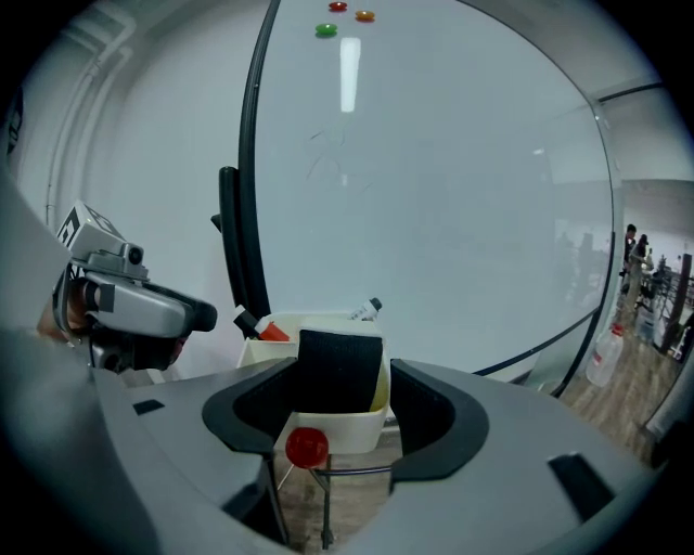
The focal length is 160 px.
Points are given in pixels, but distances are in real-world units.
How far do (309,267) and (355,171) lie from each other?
0.108 meters

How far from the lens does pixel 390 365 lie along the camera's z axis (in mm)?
90

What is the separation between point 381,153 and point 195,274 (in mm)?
271

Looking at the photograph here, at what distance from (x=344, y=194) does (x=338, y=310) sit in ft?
0.403

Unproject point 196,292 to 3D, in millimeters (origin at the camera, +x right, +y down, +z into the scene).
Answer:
(-209, 20, 183)

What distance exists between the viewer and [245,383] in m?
0.063

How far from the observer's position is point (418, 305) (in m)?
0.182

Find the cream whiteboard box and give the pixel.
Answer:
(324, 429)

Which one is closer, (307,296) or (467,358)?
(307,296)

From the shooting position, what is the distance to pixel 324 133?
13.5 centimetres

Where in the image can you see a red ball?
(307,444)

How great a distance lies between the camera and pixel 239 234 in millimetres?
152

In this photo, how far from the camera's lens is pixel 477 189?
0.149 meters

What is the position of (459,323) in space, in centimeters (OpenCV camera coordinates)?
(15.3, 6.1, 19.1)

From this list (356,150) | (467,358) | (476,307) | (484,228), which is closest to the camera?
(356,150)

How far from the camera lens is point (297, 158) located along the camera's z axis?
141mm

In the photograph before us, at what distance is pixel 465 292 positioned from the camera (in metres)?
0.180

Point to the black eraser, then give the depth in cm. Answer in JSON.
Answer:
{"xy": [339, 372], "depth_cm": 8.5}

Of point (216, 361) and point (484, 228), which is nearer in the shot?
point (484, 228)

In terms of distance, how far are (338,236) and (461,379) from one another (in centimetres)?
14.9
